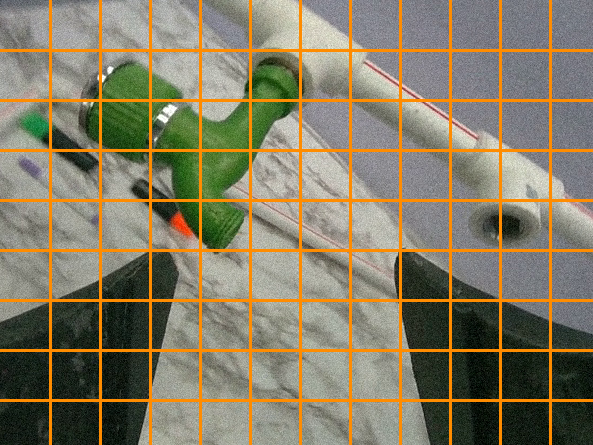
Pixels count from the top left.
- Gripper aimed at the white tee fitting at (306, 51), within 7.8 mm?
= no
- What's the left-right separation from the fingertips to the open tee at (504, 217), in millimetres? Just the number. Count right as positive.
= 127
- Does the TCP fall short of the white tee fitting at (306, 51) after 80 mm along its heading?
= yes
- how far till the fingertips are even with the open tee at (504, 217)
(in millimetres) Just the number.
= 70
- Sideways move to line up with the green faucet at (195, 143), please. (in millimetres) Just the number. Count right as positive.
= -35
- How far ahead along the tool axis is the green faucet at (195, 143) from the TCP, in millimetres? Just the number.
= 45
